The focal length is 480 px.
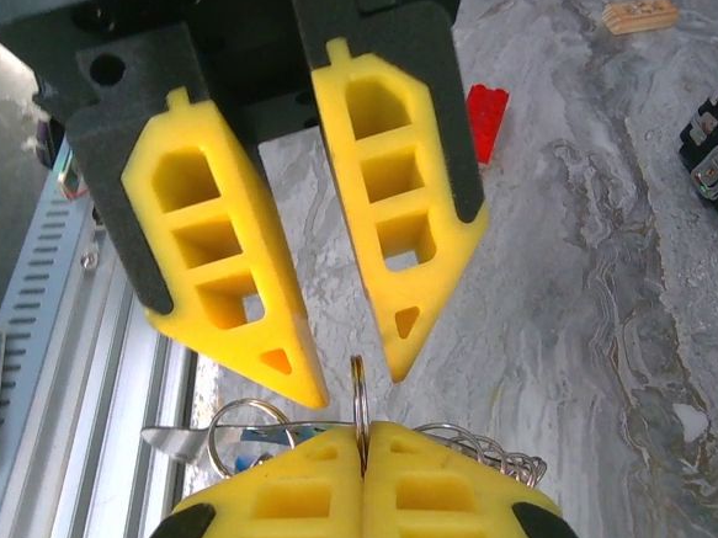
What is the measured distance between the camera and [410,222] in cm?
9.2

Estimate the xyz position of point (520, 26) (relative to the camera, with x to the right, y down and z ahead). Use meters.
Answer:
(0.157, -0.237, 0.466)

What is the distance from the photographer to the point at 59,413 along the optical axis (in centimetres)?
28.3

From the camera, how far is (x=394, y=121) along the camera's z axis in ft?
0.299

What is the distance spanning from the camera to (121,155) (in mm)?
83

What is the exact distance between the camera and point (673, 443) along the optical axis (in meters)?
0.271

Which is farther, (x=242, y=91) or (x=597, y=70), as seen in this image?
(x=597, y=70)

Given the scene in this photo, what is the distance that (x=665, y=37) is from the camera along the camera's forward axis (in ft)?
1.493

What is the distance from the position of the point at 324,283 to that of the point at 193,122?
0.800 ft

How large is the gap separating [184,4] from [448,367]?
0.825ft

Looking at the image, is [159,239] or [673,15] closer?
[159,239]

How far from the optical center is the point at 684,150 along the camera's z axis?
361mm

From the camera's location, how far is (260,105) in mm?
123

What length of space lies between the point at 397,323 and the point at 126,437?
0.247 metres

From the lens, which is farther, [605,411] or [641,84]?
[641,84]

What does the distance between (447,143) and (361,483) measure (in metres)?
0.059

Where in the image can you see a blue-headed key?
(258, 437)

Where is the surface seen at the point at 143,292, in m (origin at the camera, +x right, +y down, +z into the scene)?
(-0.039, 0.004, 0.087)
